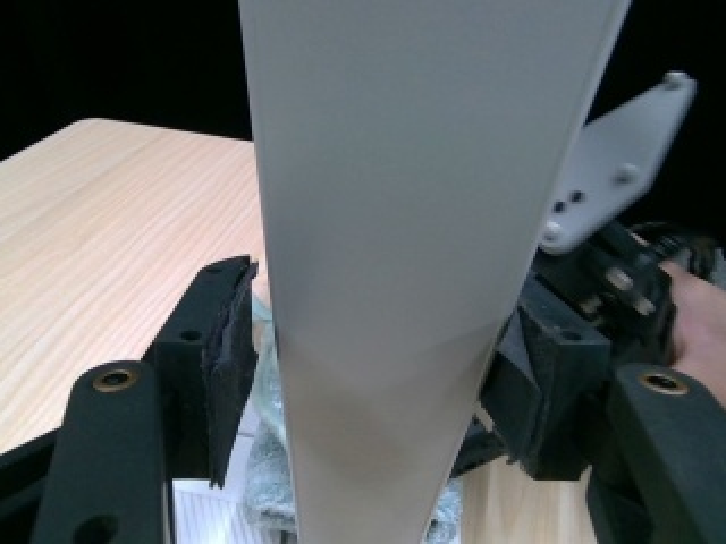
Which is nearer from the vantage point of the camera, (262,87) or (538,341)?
(262,87)

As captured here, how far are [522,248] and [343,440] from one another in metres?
0.056

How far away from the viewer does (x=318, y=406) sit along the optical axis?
0.313 ft

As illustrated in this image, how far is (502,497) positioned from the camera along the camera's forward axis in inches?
9.85

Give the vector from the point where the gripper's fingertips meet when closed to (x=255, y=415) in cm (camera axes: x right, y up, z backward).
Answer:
(-5.9, -7.2, -15.4)

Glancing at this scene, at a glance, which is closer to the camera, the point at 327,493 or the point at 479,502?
the point at 327,493

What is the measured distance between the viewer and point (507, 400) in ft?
0.282

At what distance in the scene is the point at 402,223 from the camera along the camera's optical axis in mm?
70

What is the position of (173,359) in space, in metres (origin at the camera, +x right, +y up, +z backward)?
(-0.028, -0.013, -0.071)

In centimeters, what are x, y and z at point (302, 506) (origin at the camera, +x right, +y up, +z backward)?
(-1.7, -6.6, -13.7)

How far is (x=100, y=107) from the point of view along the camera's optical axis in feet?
4.058

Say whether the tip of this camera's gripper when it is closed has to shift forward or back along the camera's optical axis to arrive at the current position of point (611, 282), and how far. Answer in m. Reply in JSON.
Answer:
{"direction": "forward", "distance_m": 0.086}

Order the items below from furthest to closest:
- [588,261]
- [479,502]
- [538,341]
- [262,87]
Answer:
1. [479,502]
2. [588,261]
3. [538,341]
4. [262,87]

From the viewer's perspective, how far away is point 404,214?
6.9cm

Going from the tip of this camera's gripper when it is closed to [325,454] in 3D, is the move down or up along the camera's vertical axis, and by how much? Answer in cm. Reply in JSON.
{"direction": "down", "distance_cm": 3.3}

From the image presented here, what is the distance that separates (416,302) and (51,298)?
352mm

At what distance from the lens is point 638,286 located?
0.200 m

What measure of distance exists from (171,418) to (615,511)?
0.064 metres

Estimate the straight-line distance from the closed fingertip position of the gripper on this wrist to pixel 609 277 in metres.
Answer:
0.128

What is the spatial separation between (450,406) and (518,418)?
14 mm

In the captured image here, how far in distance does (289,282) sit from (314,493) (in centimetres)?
7.6

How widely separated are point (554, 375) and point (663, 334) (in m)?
0.157

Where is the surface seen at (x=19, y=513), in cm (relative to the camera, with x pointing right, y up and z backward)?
(-4.2, -3.0, -5.6)

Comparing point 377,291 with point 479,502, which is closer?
point 377,291

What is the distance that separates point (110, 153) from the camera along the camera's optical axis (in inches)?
20.50

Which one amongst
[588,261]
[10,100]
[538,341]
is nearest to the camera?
[538,341]

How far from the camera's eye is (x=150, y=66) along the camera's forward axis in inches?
42.12
